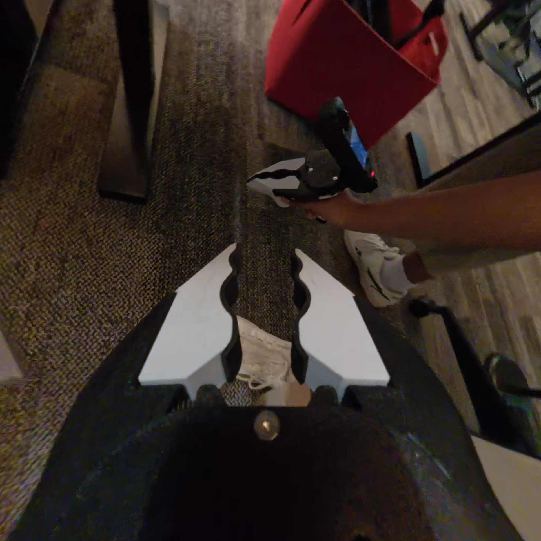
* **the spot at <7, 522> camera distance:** 29 centimetres
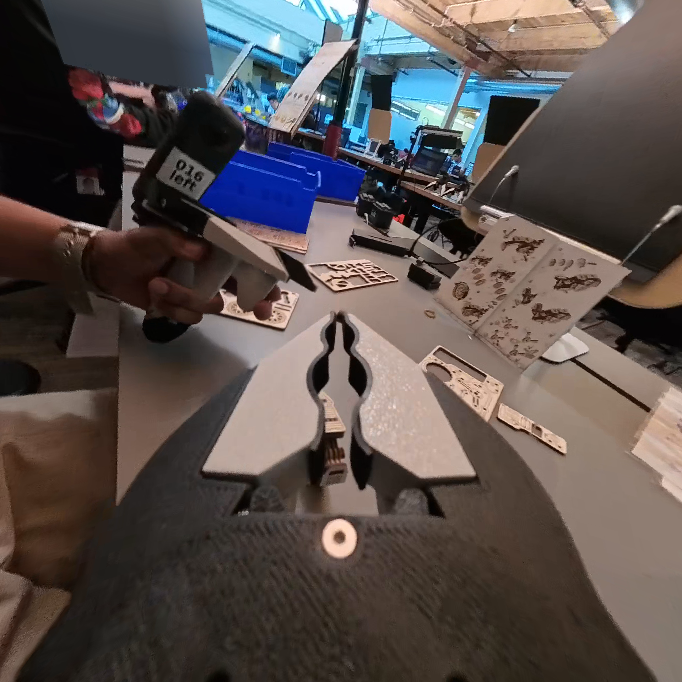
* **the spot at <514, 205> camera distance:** 45 centimetres
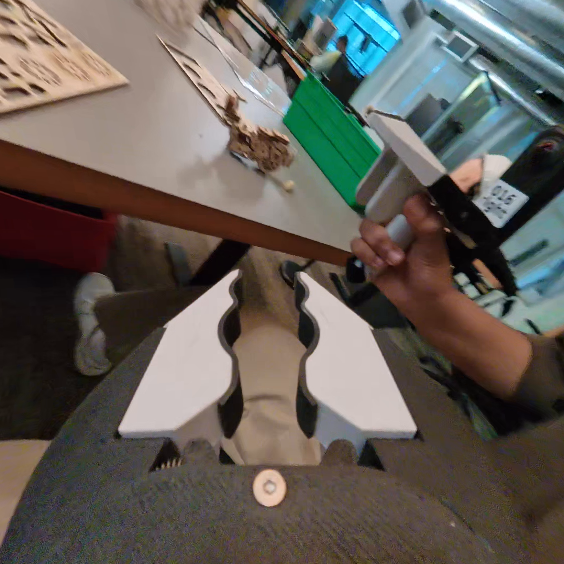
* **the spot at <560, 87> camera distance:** 418 centimetres
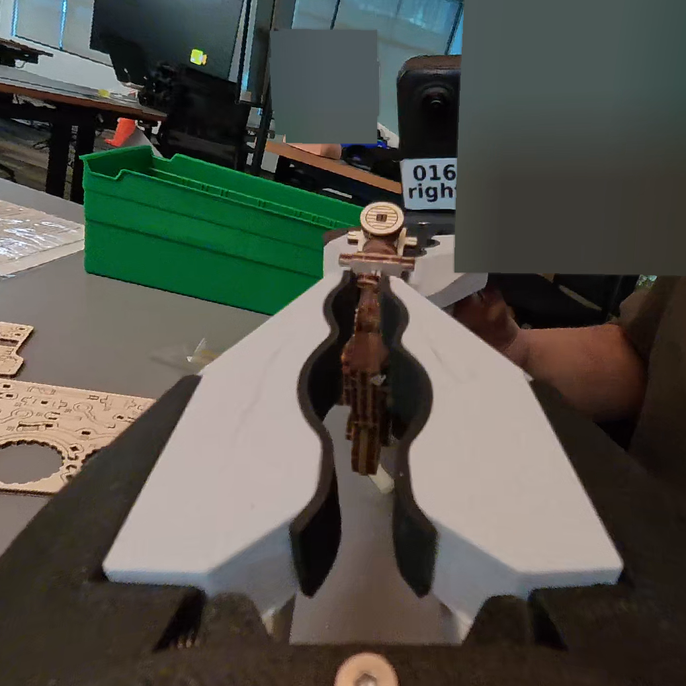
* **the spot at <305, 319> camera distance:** 11 centimetres
